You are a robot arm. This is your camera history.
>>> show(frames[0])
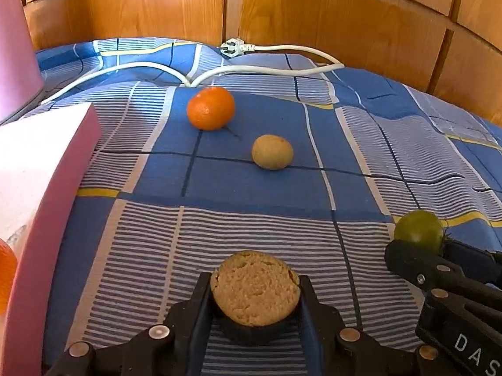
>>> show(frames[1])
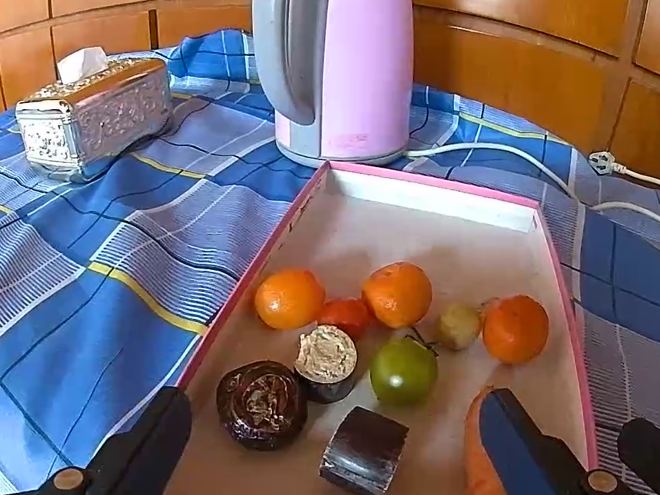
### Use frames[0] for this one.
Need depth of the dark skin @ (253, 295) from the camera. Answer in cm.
10 cm.

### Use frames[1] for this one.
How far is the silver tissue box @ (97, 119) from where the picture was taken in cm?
38 cm.

